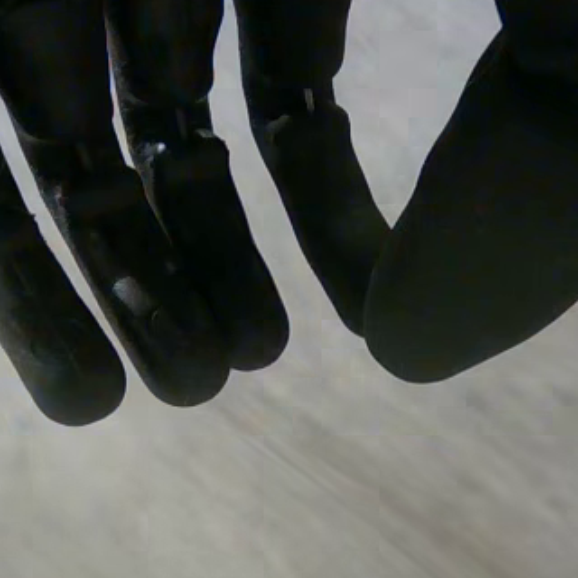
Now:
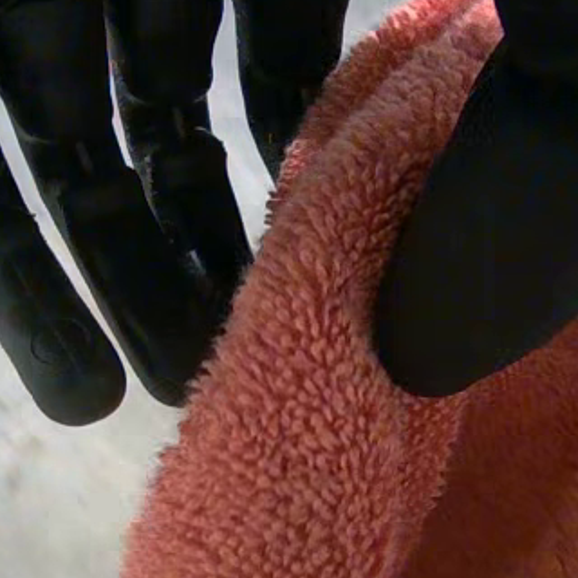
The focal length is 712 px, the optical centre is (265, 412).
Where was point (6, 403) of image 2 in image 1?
out of view
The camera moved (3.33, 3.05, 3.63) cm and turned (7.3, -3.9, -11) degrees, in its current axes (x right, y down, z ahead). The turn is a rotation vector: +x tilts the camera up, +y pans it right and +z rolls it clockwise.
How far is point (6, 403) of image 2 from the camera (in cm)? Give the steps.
Same point in image 1: out of view, so can't triangulate
Depth ≈ 69.1 cm
